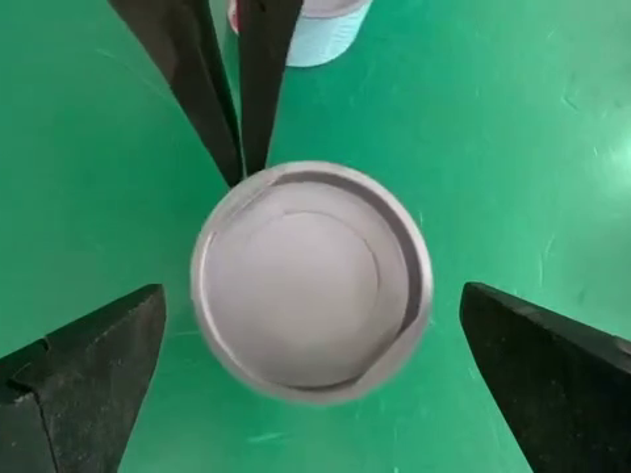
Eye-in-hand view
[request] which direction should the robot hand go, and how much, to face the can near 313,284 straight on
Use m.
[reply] left: 0.003 metres, up: 0.005 metres
